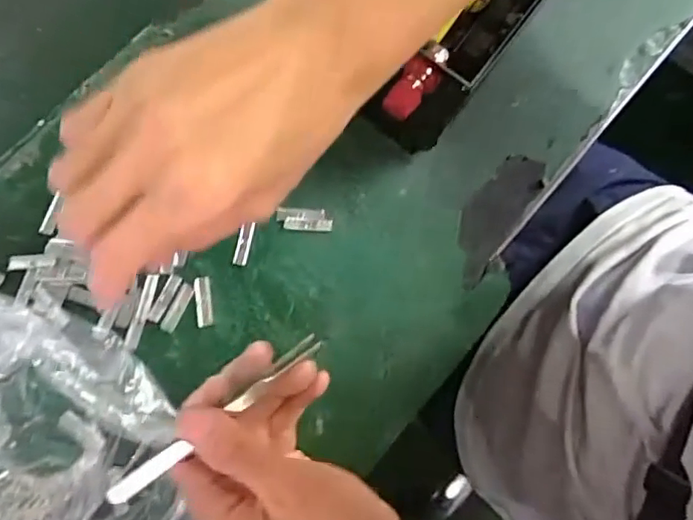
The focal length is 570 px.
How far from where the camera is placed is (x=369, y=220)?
0.38 m

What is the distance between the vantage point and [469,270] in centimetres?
37.5

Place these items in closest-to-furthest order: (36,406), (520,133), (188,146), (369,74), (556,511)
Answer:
1. (188,146)
2. (369,74)
3. (36,406)
4. (520,133)
5. (556,511)

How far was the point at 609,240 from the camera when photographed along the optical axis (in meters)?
0.51

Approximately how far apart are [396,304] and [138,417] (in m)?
0.17

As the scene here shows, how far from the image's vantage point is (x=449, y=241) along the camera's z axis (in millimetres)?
379

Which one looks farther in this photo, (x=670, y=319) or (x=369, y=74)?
(x=670, y=319)

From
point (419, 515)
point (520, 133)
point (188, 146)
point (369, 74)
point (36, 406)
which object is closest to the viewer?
point (188, 146)

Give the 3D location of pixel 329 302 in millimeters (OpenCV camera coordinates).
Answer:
(-11, 26, 363)

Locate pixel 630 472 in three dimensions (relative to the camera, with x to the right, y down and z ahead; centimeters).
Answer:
(17.9, 13.4, 38.9)

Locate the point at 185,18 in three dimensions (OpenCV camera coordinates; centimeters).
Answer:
(-11.4, -17.1, 38.7)

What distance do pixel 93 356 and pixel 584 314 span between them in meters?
0.36

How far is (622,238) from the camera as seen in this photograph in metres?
0.50

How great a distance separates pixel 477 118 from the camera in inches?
15.13

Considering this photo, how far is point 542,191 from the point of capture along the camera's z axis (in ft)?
1.26

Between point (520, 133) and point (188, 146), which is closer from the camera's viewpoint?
point (188, 146)

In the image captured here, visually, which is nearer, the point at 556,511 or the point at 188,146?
the point at 188,146

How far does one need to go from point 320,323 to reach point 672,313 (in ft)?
0.78

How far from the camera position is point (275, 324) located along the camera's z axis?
359mm

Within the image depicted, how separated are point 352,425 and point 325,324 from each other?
6.1 cm

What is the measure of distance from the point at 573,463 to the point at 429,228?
19.3 centimetres

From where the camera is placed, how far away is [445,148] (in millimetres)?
382

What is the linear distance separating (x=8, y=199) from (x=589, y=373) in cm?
41.4
